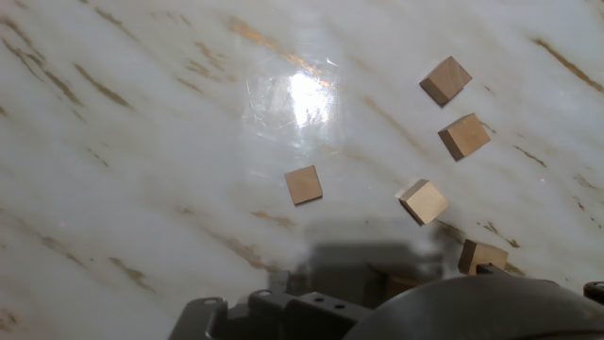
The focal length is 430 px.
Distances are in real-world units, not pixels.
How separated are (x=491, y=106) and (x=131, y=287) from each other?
0.399 meters

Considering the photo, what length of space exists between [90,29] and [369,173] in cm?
30.9

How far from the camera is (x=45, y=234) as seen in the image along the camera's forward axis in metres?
0.424

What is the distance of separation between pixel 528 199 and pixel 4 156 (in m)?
0.520

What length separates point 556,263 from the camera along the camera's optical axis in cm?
42.8

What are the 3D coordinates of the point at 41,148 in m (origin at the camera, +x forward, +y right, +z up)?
(0.422, -0.263, 0.023)

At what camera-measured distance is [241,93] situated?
42.2cm

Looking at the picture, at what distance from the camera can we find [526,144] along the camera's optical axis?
0.424 m

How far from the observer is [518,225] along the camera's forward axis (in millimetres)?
426

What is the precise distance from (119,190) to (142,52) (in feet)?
0.451

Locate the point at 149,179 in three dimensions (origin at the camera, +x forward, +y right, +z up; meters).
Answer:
(0.424, -0.157, -0.008)

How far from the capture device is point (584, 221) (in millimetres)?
426

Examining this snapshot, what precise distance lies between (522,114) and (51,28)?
47.1 cm

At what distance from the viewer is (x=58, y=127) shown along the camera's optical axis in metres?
0.422

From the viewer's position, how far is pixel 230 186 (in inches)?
16.70

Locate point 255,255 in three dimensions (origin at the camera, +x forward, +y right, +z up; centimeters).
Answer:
(42.6, -5.3, -8.3)

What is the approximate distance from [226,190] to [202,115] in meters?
0.077

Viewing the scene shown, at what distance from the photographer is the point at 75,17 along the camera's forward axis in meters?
0.420
